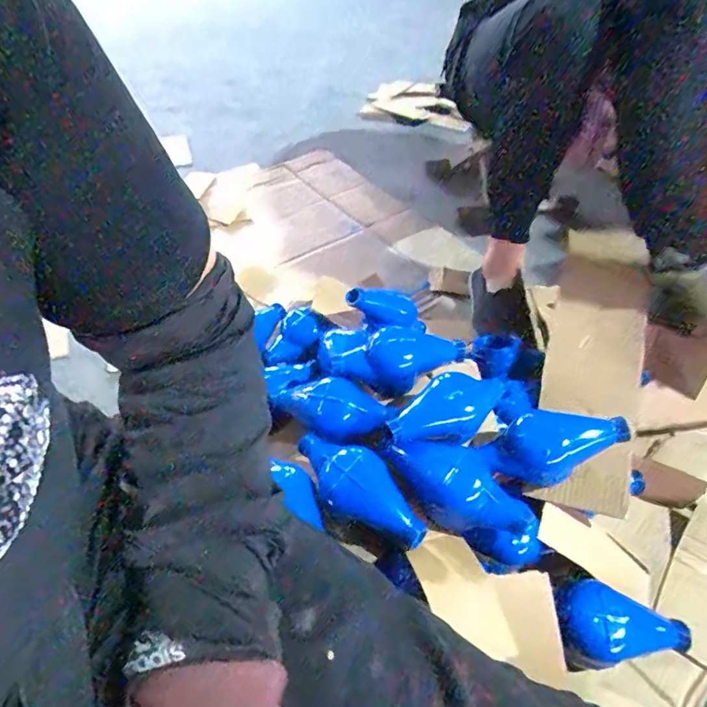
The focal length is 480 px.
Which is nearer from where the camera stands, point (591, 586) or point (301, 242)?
point (591, 586)

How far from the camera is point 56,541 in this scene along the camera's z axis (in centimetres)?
26.3

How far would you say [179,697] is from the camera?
0.748 feet

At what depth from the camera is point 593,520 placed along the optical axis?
628 mm

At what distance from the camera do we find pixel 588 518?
0.615 m

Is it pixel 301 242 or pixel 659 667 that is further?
pixel 301 242

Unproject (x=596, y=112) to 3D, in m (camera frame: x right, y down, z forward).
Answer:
(0.376, -0.373, 0.747)

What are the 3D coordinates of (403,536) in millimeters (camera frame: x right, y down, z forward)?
(57, 210, 555)

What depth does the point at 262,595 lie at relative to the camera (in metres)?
0.275

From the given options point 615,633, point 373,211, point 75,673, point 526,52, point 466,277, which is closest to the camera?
point 75,673

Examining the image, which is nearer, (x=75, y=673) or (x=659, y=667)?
(x=75, y=673)

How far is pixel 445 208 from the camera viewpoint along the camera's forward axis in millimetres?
1428

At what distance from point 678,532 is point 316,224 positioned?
981 millimetres

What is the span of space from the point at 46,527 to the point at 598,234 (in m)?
0.842

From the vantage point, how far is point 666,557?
25.17 inches

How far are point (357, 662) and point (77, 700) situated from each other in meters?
0.142

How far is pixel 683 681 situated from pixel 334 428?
49.4cm

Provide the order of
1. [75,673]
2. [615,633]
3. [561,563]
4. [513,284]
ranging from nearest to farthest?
[75,673]
[615,633]
[561,563]
[513,284]

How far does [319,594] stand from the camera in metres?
0.292

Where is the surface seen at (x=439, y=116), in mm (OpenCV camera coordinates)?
(265, -730, 1490)

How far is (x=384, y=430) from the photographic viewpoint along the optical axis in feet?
2.013
